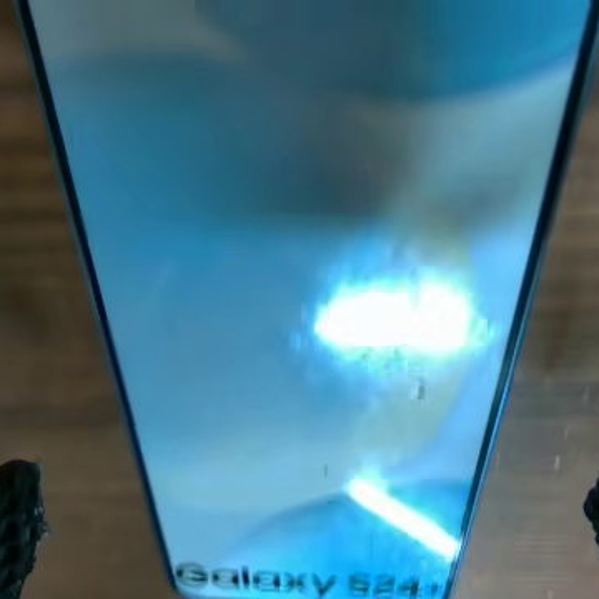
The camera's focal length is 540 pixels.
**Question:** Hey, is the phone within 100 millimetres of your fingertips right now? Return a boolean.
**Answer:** True

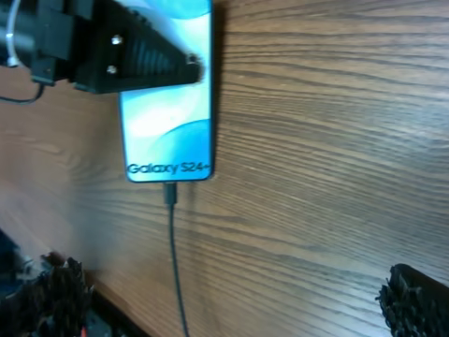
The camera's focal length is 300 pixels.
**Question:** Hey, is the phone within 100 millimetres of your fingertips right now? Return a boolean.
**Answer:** False

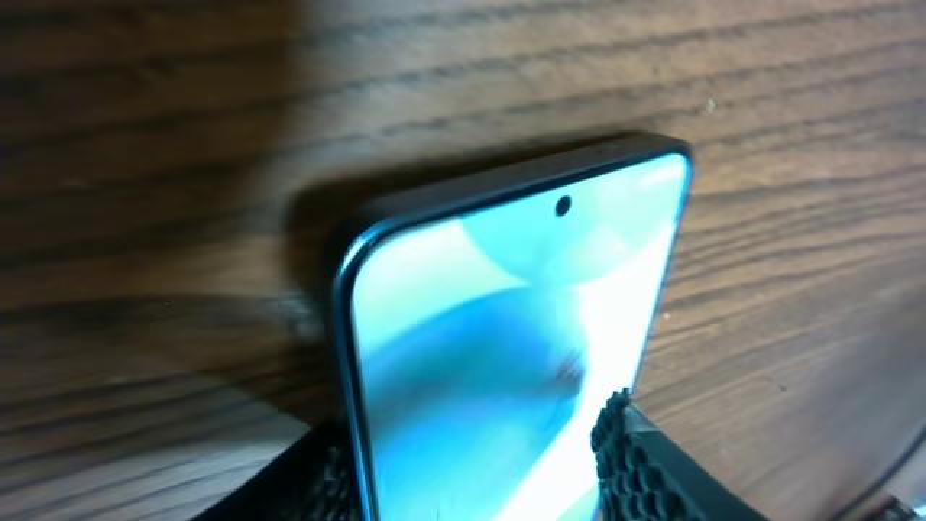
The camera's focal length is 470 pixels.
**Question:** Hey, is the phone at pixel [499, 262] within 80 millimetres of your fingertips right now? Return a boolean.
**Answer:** True

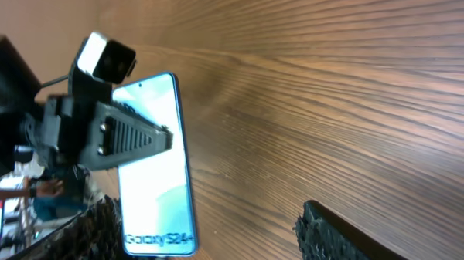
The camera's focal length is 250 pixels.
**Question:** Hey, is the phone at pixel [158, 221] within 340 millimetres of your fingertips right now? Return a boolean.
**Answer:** True

